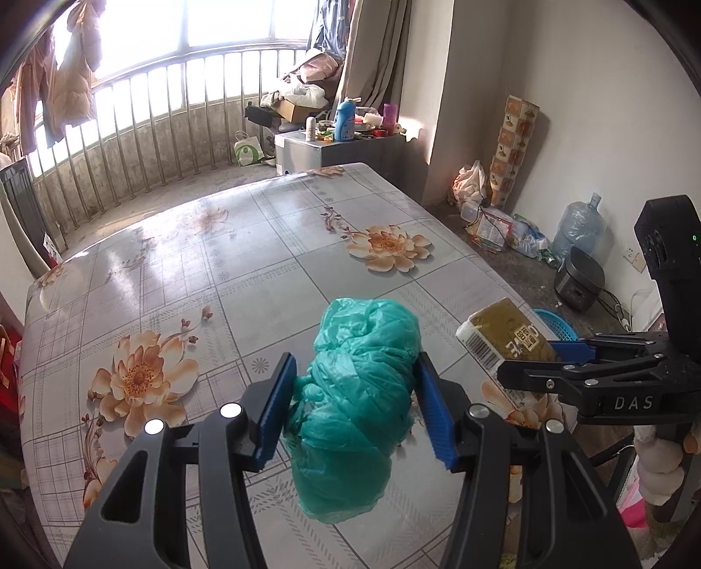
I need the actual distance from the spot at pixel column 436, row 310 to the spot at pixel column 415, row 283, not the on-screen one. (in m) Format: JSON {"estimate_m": 0.041}
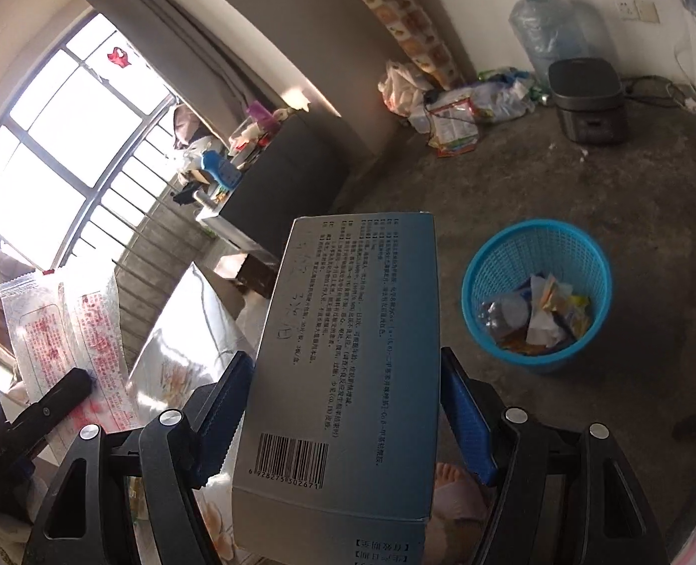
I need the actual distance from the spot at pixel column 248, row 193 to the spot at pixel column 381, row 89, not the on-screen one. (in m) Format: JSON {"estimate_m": 0.752}
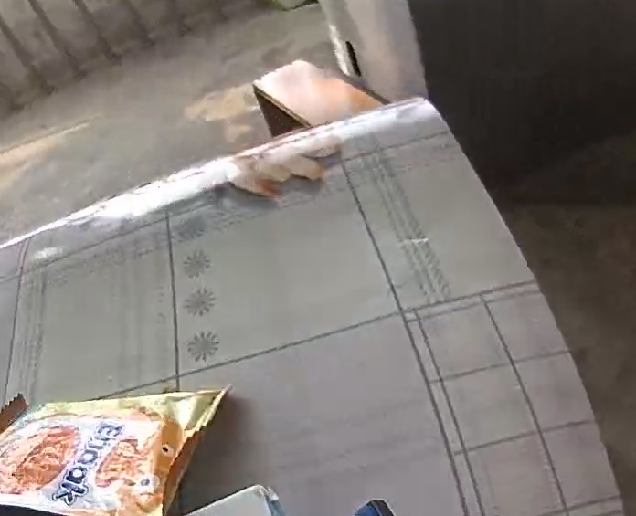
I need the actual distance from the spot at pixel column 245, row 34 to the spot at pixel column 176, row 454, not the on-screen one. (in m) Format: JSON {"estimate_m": 1.857}
